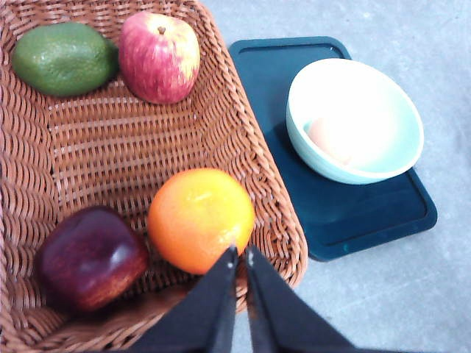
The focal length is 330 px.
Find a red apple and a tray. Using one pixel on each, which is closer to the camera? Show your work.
Red apple: pixel (159, 48), depth ≈ 27.1 cm
Tray: pixel (346, 218), depth ≈ 33.1 cm
Comparison: 27.1 < 33.1
Closer: red apple
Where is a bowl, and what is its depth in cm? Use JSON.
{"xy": [342, 95], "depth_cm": 37.5}
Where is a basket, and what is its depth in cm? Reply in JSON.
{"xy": [104, 146], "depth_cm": 29.3}
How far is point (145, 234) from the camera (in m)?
0.271
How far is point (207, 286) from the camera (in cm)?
9.4
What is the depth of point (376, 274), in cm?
31.4
